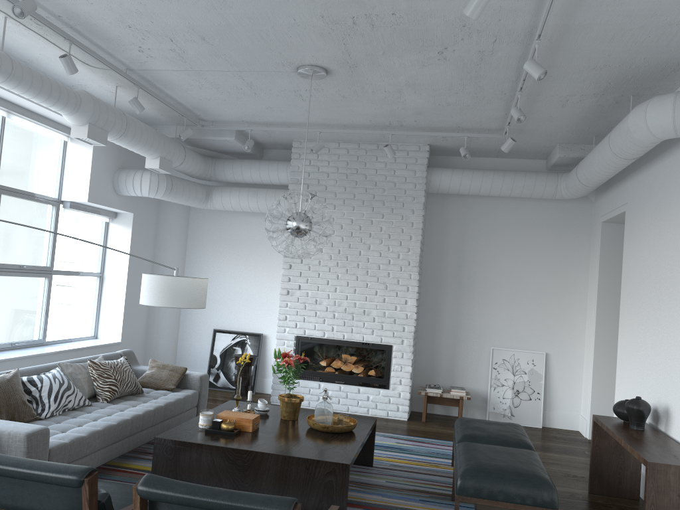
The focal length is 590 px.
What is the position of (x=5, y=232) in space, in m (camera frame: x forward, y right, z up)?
(22.90, -13.00, 0.89)

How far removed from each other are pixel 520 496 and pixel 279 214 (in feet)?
8.44

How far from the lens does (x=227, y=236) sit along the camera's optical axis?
7.93 meters

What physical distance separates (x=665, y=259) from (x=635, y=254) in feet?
2.60

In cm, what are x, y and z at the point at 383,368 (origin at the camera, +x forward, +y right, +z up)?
(686, 51, -132)

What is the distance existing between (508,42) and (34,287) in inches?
981

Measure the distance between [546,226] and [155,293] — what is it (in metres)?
5.08

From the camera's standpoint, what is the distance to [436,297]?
7.37 metres

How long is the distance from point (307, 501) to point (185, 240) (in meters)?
5.04

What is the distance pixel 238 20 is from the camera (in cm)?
398

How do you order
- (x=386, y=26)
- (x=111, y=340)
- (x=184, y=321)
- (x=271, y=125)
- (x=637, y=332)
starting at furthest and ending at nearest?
(x=184, y=321) → (x=111, y=340) → (x=271, y=125) → (x=637, y=332) → (x=386, y=26)

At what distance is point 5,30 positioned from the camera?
451 centimetres

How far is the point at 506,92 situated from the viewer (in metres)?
4.97

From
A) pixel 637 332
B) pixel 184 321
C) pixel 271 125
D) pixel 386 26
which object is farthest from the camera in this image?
pixel 184 321

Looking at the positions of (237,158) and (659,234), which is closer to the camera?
(659,234)

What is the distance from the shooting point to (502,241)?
7266 mm

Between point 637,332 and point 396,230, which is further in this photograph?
point 396,230

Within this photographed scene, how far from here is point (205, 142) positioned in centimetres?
717

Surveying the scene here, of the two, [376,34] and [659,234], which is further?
[659,234]

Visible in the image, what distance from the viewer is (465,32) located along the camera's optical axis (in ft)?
12.7

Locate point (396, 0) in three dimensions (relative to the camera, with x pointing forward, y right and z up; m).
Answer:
(3.54, 0.34, 1.53)

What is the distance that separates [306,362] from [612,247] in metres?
3.76

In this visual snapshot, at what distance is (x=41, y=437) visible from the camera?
338cm
